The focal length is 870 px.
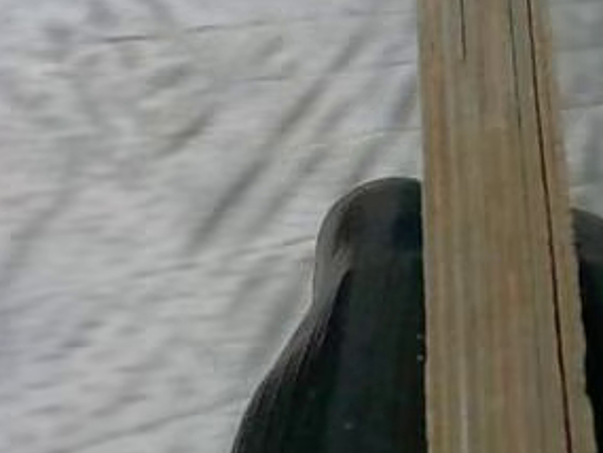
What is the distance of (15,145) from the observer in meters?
0.584

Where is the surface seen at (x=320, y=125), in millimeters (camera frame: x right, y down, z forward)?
(14, -74, 628)

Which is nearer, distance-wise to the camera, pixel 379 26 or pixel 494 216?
pixel 494 216

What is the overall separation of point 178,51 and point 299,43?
0.101 meters

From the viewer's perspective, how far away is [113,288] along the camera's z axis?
482 mm

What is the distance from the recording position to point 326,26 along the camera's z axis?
2.505 feet

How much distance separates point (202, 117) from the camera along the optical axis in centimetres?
62.8

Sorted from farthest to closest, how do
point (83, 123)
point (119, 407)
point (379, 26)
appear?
point (379, 26) > point (83, 123) > point (119, 407)

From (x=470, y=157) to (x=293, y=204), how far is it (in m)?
0.484

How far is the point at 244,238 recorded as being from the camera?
20.57 inches

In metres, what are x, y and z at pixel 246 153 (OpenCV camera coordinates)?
(-0.037, -0.050, 0.594)

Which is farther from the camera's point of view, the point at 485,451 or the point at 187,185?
the point at 187,185

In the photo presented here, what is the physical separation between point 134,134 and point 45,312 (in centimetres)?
17.6

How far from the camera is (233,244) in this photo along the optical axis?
1.693 feet

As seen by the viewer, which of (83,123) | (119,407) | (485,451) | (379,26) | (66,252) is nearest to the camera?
(485,451)

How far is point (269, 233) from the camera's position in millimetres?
525

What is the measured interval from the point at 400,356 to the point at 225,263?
0.440m

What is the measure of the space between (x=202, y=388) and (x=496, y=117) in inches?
14.81

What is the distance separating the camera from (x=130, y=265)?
0.496 metres

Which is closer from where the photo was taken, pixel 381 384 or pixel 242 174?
pixel 381 384

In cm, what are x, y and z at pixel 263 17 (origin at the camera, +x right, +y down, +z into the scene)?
(-3.4, -18.5, 76.5)

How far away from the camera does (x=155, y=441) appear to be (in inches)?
15.91
